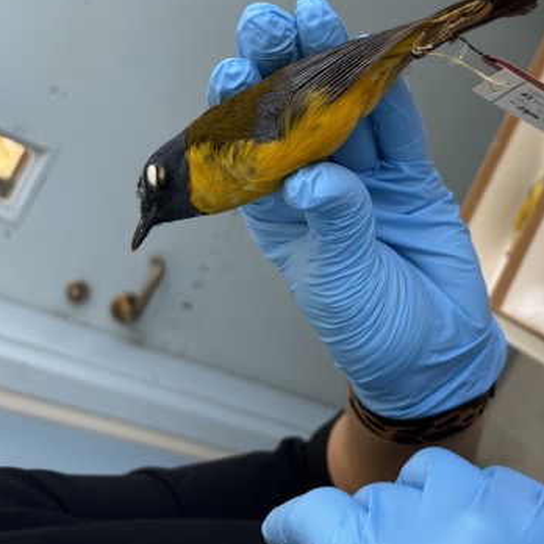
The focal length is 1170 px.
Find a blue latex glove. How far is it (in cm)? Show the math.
Pixel: (371, 239)
Edge pixels: (264, 5), (449, 408)
Size in the image = sqrt((449 - 264)^2 + (408 - 5)^2) = 443 px
Physical size ≈ 17.7 cm
Depth = focal length * physical size / size in the image = 1170 * 17.7 / 443 = 46.7 cm
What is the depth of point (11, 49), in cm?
61.0
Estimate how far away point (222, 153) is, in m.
0.412
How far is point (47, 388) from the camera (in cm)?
67.0
